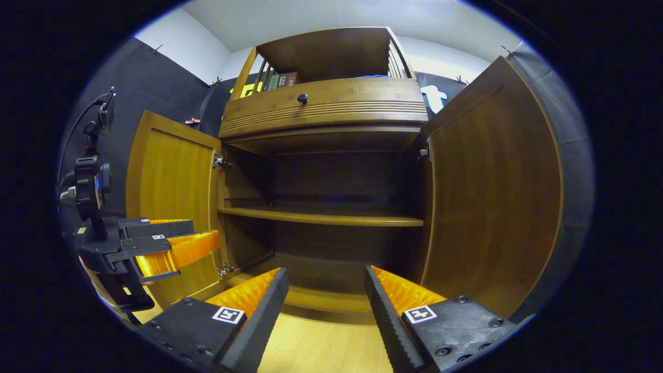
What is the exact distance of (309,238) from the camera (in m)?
0.766

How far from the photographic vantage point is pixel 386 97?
0.346 metres

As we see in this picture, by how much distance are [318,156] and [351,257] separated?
0.514 m

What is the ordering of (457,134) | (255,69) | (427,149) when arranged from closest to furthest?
(457,134) → (427,149) → (255,69)

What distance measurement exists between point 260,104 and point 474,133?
0.480m

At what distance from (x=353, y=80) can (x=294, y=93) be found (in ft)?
0.504

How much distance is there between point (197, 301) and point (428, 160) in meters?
0.384

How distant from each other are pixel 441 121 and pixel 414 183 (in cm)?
21.6

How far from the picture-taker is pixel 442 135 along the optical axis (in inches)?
9.89

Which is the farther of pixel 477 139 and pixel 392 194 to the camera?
pixel 392 194

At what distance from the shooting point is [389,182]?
0.699m

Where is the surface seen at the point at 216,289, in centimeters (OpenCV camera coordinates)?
(-34.8, 35.9, 38.6)

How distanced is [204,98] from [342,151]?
3.658 feet

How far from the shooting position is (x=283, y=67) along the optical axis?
0.682m

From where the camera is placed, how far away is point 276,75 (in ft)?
2.128

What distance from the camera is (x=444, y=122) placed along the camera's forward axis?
0.235m

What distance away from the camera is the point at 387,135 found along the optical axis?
39.8 cm

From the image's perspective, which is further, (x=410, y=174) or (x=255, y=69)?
(x=255, y=69)

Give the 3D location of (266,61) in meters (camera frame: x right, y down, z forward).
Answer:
(-0.296, -0.659, 0.608)

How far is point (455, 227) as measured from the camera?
21.7 cm

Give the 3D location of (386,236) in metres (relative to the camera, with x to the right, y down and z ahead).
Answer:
(0.231, 0.235, 0.711)

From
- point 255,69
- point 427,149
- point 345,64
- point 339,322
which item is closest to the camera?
point 427,149
